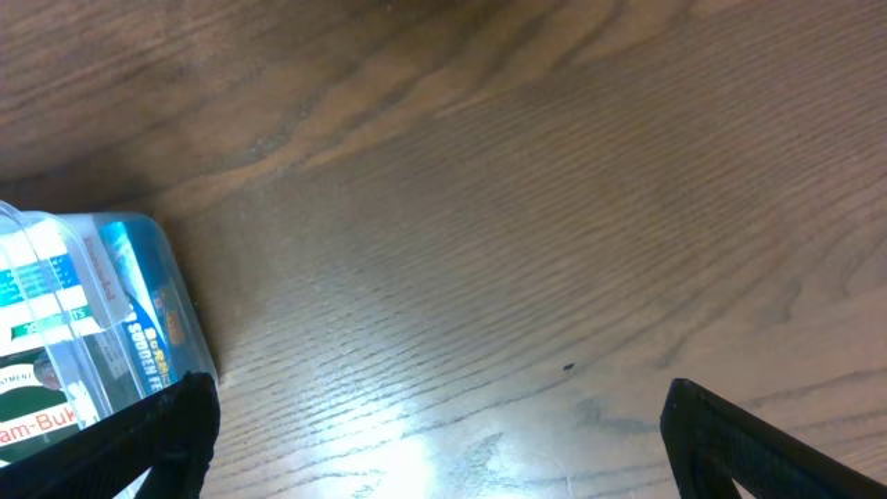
Tell me the gap between the fingertips and the container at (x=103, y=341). A rough figure will do.
Answer: Roughly 18 cm.
